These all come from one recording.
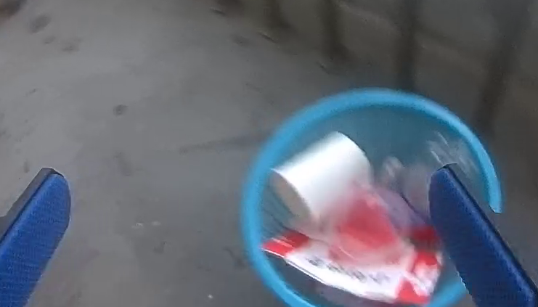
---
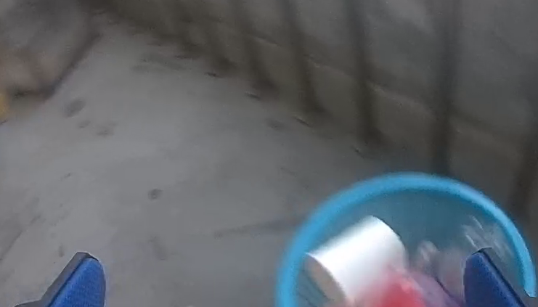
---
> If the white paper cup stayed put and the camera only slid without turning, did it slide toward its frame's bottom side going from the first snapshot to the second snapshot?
No.
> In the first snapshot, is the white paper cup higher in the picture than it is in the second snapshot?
Yes.
